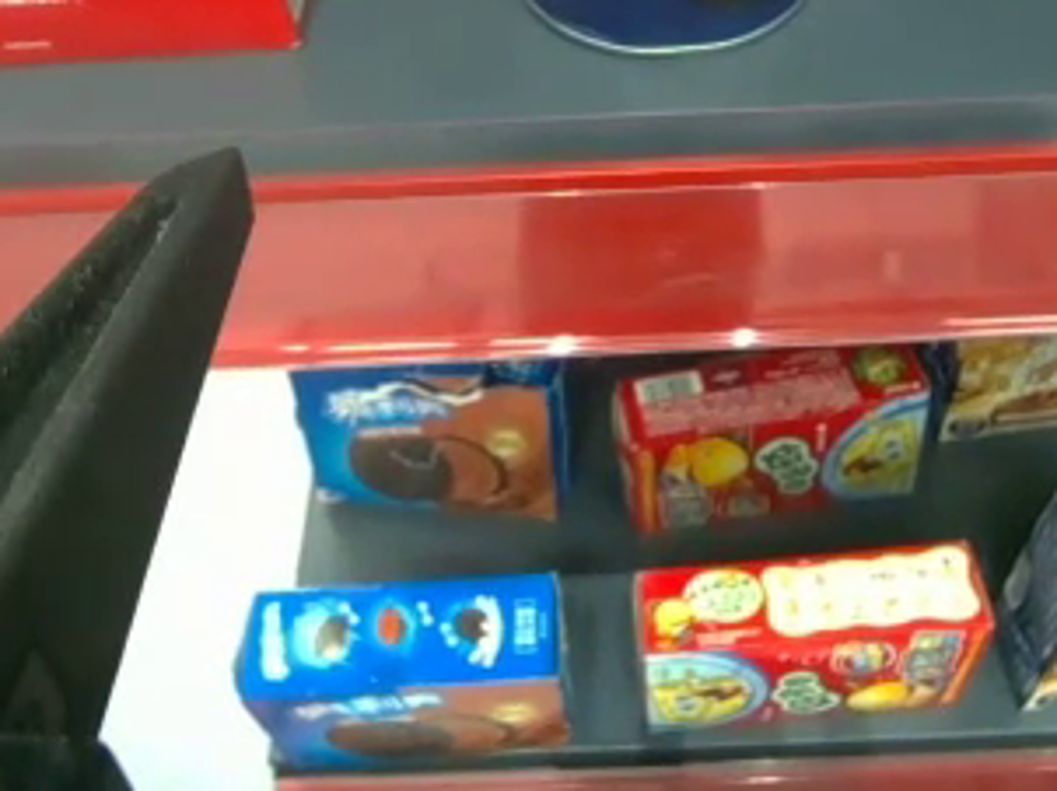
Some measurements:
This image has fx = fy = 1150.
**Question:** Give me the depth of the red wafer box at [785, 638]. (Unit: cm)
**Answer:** Around 47.0cm.

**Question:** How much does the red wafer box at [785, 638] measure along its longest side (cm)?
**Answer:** Approximately 14.4cm.

